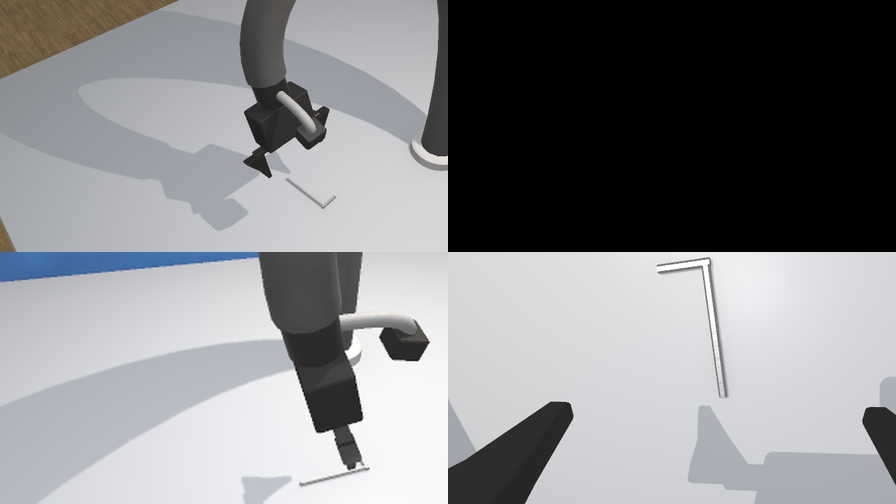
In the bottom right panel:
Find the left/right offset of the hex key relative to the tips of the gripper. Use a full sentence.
The TCP must translate sideways to align with the hex key, by 5 millimeters left.
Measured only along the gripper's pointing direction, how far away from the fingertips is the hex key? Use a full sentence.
The approach-axis offset between the TCP and the hex key is 95 millimeters.
